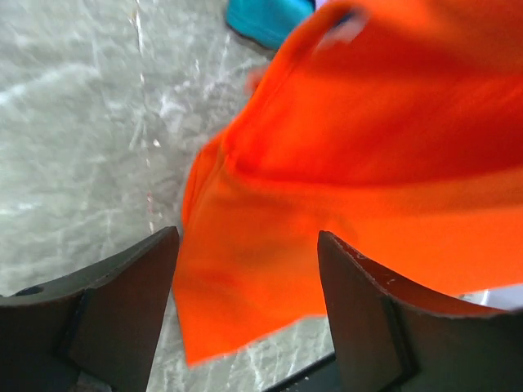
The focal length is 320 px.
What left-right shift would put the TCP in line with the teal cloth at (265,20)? Right by 0.8 cm
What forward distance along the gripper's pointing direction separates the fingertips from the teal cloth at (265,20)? ~24.4 cm
